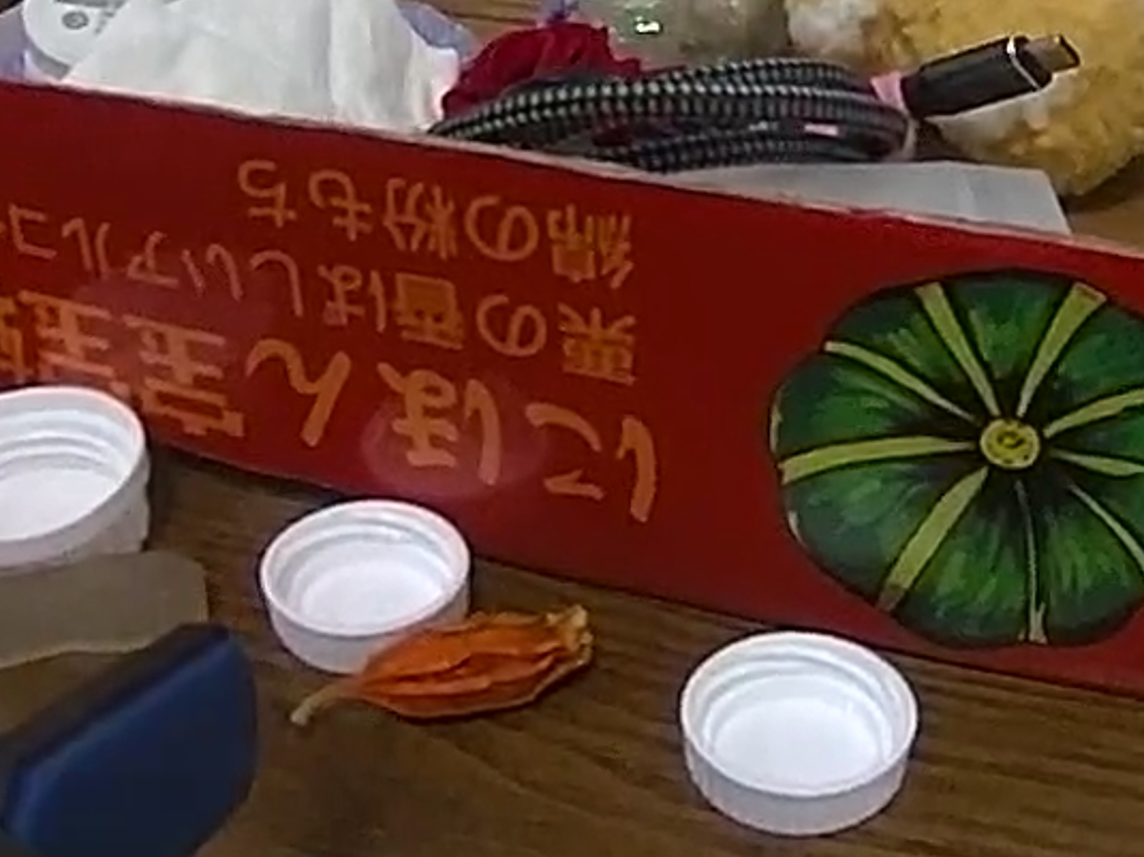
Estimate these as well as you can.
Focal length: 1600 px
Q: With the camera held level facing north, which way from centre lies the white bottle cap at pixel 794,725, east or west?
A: East
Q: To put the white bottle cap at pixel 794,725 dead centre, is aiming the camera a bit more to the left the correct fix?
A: No
